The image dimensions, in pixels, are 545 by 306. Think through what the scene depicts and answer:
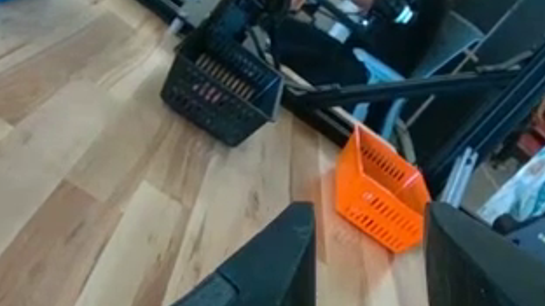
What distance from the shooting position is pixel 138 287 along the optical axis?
0.345m

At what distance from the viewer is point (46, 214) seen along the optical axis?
1.130 feet

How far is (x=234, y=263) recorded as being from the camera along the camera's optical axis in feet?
0.255

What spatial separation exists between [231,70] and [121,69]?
0.497 ft

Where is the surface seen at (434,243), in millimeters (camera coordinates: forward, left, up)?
(92, -27, -15)

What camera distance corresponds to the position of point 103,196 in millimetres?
390

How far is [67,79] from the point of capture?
474mm

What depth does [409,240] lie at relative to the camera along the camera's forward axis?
61.1cm

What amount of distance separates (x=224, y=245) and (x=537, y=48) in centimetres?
51.0

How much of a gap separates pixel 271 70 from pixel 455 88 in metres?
0.260

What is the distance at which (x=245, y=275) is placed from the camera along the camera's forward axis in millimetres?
74

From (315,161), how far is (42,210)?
39.1 centimetres

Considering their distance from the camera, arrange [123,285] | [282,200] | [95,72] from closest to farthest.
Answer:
[123,285] → [95,72] → [282,200]

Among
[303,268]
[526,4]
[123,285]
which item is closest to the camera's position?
[303,268]

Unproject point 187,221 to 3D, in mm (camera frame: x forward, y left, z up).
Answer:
(429, 61, -50)

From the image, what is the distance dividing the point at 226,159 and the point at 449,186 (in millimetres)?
365

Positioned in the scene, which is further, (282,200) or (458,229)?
(282,200)

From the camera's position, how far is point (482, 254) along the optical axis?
78 millimetres

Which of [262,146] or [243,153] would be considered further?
[262,146]

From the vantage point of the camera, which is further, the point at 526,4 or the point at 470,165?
the point at 526,4

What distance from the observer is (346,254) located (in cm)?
55.1

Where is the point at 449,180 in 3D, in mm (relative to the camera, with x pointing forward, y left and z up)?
(771, -248, -39)

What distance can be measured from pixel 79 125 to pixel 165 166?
0.072 meters
